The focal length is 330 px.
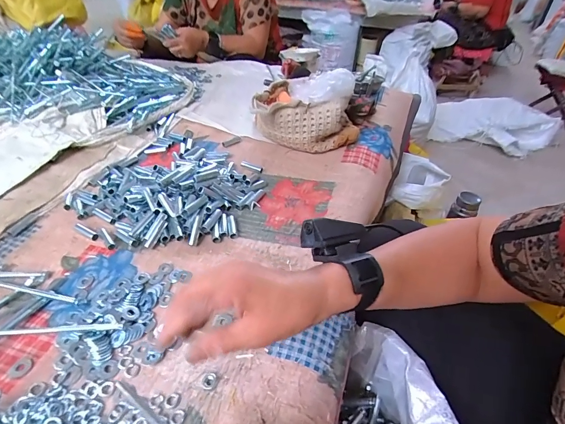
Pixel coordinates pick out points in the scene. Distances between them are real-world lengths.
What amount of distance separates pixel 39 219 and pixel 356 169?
1.716ft

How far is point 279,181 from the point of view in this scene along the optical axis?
0.577m

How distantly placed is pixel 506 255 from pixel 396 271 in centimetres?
9.8

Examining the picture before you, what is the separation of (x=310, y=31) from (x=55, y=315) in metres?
2.237

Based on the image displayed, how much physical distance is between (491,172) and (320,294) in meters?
1.729

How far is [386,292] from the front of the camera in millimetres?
321

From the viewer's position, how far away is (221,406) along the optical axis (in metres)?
0.299

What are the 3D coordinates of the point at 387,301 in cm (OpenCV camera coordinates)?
(10.7, 9.1, 33.1)

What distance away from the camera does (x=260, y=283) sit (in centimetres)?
26.7

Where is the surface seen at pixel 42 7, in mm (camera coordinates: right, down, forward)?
(-1134, -967, 1541)

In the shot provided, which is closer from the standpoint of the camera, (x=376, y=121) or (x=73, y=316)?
(x=73, y=316)

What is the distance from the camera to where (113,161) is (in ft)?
2.037

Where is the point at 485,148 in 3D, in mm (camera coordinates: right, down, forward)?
(1092, -339, 1755)

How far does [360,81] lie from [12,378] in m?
0.970

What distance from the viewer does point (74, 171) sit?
23.40 inches

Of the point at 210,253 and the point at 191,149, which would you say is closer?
the point at 210,253

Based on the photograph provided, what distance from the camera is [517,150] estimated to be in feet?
5.685

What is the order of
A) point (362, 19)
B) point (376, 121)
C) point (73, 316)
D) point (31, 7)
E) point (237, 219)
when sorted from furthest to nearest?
point (362, 19) > point (31, 7) > point (376, 121) > point (237, 219) > point (73, 316)

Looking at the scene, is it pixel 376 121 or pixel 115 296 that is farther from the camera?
pixel 376 121

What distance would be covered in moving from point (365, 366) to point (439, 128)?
5.492 ft

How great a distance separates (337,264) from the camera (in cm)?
29.8

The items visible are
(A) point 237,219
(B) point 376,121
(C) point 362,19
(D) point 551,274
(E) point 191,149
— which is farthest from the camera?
(C) point 362,19

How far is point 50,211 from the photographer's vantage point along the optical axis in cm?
51.3
